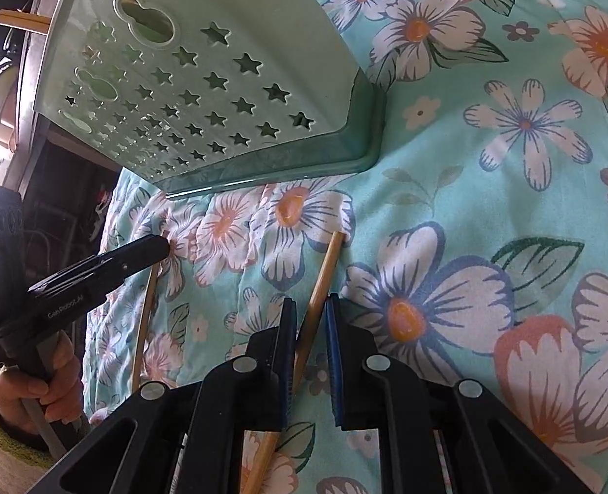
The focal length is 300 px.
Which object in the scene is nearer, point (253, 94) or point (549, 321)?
point (549, 321)

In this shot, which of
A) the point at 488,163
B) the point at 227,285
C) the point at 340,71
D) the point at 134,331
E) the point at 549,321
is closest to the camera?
the point at 549,321

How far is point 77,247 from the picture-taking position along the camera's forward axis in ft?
4.067

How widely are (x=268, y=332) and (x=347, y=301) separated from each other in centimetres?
3.3

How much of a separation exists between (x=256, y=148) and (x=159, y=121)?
2.13 inches

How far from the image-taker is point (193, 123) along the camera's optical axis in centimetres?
13.0

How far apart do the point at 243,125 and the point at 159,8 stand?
6.6 centimetres

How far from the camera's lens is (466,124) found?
0.094 m

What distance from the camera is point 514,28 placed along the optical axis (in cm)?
8.6

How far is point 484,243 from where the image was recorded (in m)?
0.086

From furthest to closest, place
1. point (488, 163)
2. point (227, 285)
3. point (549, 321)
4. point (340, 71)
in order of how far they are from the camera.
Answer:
point (227, 285)
point (340, 71)
point (488, 163)
point (549, 321)

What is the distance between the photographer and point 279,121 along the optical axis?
0.382 feet

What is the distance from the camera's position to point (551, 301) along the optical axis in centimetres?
6.8

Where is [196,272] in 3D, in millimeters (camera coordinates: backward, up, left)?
(-182, -17, 68)

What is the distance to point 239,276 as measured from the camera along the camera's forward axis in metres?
0.154

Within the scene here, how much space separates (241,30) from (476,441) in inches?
4.92

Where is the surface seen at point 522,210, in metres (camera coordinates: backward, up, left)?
(-0.079, 0.011, -0.071)

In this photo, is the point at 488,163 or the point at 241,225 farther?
the point at 241,225

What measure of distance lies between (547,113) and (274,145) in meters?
0.118

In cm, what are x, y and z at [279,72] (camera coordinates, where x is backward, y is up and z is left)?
(-9.0, 5.9, 0.9)

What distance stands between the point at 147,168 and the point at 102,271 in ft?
0.263

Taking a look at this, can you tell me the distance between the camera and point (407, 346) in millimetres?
95

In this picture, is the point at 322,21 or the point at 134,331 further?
the point at 134,331
